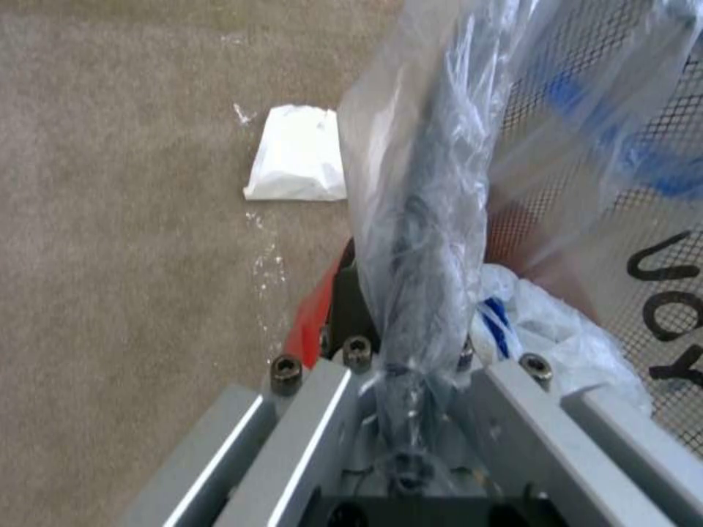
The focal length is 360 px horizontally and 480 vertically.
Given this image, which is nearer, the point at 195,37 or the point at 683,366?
the point at 683,366

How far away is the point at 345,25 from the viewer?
0.654 m

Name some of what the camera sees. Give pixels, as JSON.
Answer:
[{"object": "liner", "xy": [440, 146]}]

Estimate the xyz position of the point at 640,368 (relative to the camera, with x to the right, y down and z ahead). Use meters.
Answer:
(0.161, 0.043, 0.195)

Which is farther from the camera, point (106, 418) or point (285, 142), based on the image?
point (285, 142)

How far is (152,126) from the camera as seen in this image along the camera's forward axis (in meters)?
0.502

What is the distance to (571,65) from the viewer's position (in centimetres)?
15.8

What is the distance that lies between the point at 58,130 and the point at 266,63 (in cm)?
29.5

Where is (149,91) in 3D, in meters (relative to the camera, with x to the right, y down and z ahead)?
(-0.287, -0.186, 0.514)

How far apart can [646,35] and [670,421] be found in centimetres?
14.7

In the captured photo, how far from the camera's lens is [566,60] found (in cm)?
15.7

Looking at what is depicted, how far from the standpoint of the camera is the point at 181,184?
495 mm

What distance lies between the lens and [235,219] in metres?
0.505

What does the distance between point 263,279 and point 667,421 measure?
0.422 m

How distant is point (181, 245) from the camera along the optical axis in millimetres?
475

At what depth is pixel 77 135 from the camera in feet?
1.543

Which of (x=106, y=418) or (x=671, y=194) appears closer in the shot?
(x=671, y=194)

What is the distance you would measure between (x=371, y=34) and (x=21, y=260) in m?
0.587
